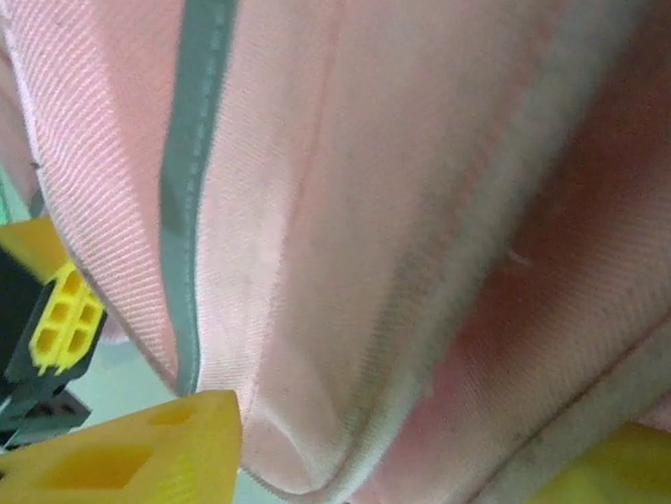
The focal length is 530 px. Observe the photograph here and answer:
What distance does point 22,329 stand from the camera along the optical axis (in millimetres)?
206

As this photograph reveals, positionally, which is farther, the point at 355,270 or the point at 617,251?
the point at 355,270

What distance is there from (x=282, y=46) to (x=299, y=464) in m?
0.084

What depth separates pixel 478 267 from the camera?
0.242ft

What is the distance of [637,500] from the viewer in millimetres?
58

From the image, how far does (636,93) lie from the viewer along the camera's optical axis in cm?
6.0

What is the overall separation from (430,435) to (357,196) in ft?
0.147

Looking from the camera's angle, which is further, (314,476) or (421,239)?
(314,476)

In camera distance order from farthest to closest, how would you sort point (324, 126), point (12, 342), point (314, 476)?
point (12, 342), point (314, 476), point (324, 126)

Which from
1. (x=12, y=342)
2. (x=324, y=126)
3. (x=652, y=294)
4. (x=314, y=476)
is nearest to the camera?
(x=652, y=294)

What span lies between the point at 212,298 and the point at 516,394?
6.9 centimetres

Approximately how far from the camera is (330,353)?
0.099 meters

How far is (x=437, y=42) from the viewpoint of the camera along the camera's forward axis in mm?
63

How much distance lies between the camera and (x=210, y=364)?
0.421 feet

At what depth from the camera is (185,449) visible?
73mm

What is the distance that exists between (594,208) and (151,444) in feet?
0.221

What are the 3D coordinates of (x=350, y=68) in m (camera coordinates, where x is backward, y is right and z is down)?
(-0.074, 0.002, -0.026)

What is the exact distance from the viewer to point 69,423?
25.4cm

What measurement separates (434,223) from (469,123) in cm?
1.5

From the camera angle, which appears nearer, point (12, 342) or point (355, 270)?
point (355, 270)

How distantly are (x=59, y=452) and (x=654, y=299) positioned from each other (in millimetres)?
78

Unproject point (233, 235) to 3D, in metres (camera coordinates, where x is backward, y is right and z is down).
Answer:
(-0.108, -0.020, -0.003)

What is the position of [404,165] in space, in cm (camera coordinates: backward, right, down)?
(-7.4, 1.0, -1.2)
